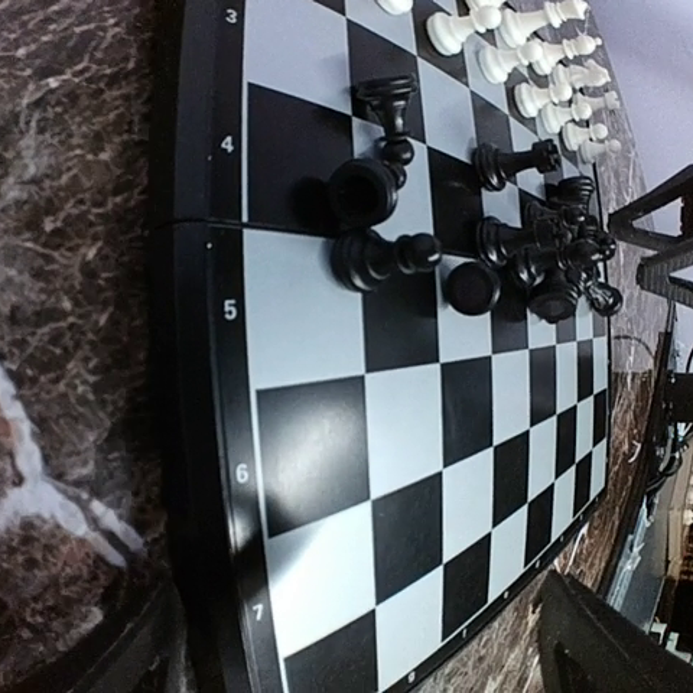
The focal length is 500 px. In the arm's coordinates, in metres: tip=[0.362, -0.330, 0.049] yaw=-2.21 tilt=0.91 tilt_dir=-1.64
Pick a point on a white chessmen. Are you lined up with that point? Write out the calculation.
White chessmen: pixel (446, 29)
Where the gripper would land if it went straight down: (314, 590)
Offset right in the image ~ 0.054 m
Offset up in the image ~ 0.160 m
Image right, in the arm's axes = (cos(yaw), sin(yaw)) = (cos(-2.21), sin(-2.21)) = (-0.597, -0.803)
Image up, in the arm's axes = (-sin(yaw), cos(yaw)) = (0.803, -0.597)
Move = offset right * image right + offset up * image up = 0.054 * (-0.597, -0.803) + 0.160 * (0.803, -0.597) = (0.096, -0.139) m
New position = tip + move = (0.362, -0.330) + (0.096, -0.139) = (0.458, -0.469) m
Distance to move = sqrt(0.096**2 + (-0.139)**2) = 0.169 m
Lined up (within 0.02 m)? 0.169 >= 0.02, so no
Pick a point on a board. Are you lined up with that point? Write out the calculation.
Board: pixel (389, 455)
Where the gripper would land if it went straight down: (314, 590)
Offset right in the image ~ 0.026 m
Offset up in the image ~ 0.028 m
Image right, in the arm's axes = (cos(yaw), sin(yaw)) = (cos(-2.21), sin(-2.21)) = (-0.597, -0.803)
Image up, in the arm's axes = (-sin(yaw), cos(yaw)) = (0.803, -0.597)
Move = offset right * image right + offset up * image up = 0.026 * (-0.597, -0.803) + 0.028 * (0.803, -0.597) = (0.007, -0.038) m
New position = tip + move = (0.362, -0.330) + (0.007, -0.038) = (0.369, -0.368) m
Distance to move = sqrt(0.007**2 + (-0.038)**2) = 0.039 m
Lined up (within 0.02 m)? 0.039 >= 0.02, so no
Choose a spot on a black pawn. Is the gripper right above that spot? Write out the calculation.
Black pawn: pixel (498, 166)
Where the gripper would land if it went straight down: (314, 590)
Offset right in the image ~ 0.078 m
Offset up in the image ~ 0.115 m
Image right, in the arm's axes = (cos(yaw), sin(yaw)) = (cos(-2.21), sin(-2.21)) = (-0.597, -0.803)
Image up, in the arm's axes = (-sin(yaw), cos(yaw)) = (0.803, -0.597)
Move = offset right * image right + offset up * image up = 0.078 * (-0.597, -0.803) + 0.115 * (0.803, -0.597) = (0.046, -0.131) m
New position = tip + move = (0.362, -0.330) + (0.046, -0.131) = (0.408, -0.461) m
Distance to move = sqrt(0.046**2 + (-0.131)**2) = 0.139 m
Lined up (within 0.02 m)? 0.139 >= 0.02, so no
